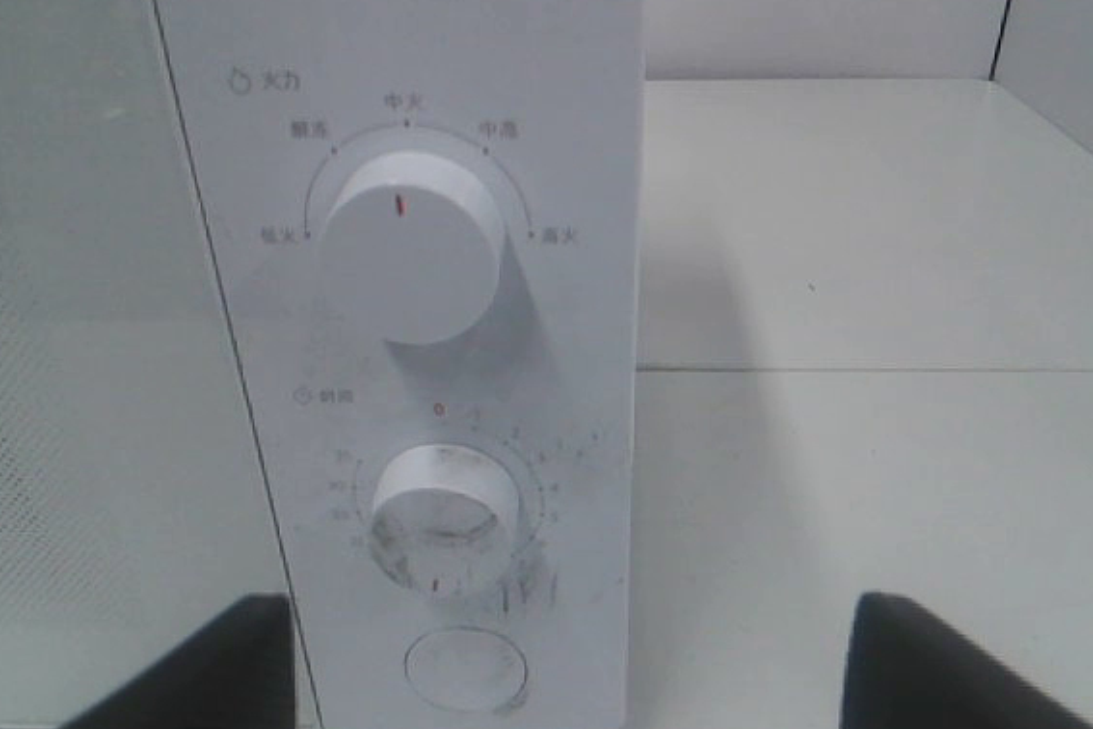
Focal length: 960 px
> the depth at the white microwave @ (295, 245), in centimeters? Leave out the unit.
21.1
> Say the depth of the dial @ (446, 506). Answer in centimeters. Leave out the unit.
22.8
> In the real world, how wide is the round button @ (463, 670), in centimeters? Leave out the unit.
3.5
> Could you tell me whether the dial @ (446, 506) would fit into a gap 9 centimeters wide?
Yes.
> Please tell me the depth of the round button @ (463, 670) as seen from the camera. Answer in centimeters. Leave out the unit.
28.2
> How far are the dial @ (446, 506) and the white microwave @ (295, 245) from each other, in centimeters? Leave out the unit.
6.8
